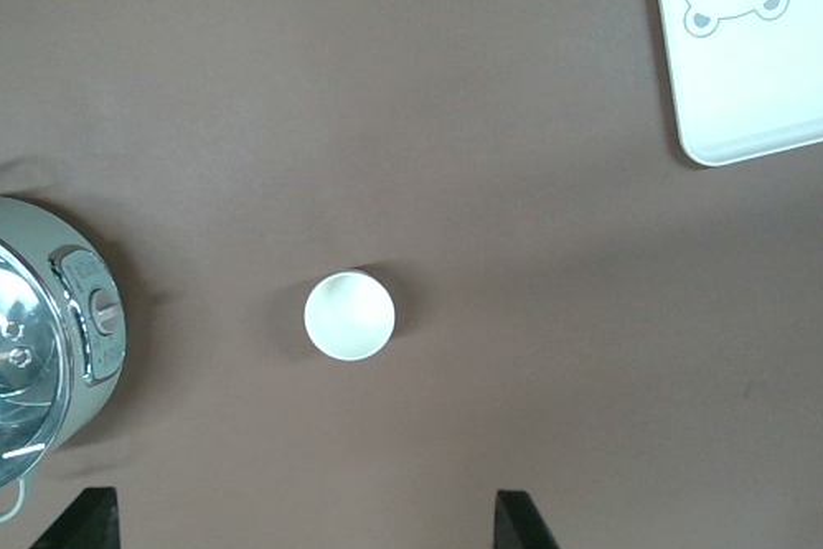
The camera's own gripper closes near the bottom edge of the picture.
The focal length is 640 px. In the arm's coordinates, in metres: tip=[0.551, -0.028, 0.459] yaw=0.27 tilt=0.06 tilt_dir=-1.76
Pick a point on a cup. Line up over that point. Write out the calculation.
Cup: at (350, 314)
Going straight down, the gripper lands at: (347, 291)
Offset right in the picture ≈ 0.002 m
Offset up in the picture ≈ -0.018 m
Picture right, in the arm's axes = (cos(yaw), sin(yaw)) = (cos(0.27), sin(0.27)) = (0.964, 0.267)
Picture up, in the arm's axes = (-sin(yaw), cos(yaw)) = (-0.267, 0.964)
Move = offset right × picture right + offset up × picture up = 0.002 × (0.964, 0.267) + (-0.018) × (-0.267, 0.964) = (0.007, -0.017) m
Target = tip + move = (0.551, -0.028) + (0.007, -0.017) = (0.558, -0.045) m
Length of the move = √(0.007² + (-0.017)²) = 0.018 m
Lined up already (within 0.02 m)? 0.018 < 0.02, so yes
